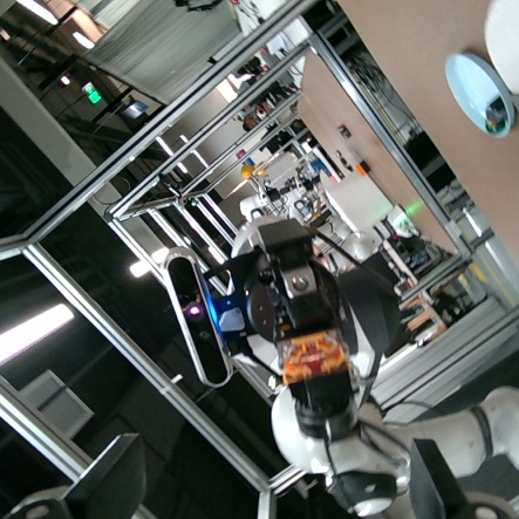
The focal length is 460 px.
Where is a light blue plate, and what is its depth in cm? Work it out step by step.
Pixel: (478, 88)
Opposite edges: (454, 54), (507, 133)
Size in the image = √((507 - 454)² + (133 - 54)²) = 95 px
Physical size ≈ 17.9 cm
Distance from the camera = focal length × physical size / size in the image = 460 × 17.9 / 95 = 86.7 cm
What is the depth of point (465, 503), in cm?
11.2
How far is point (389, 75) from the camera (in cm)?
131.0
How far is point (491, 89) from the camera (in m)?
0.815
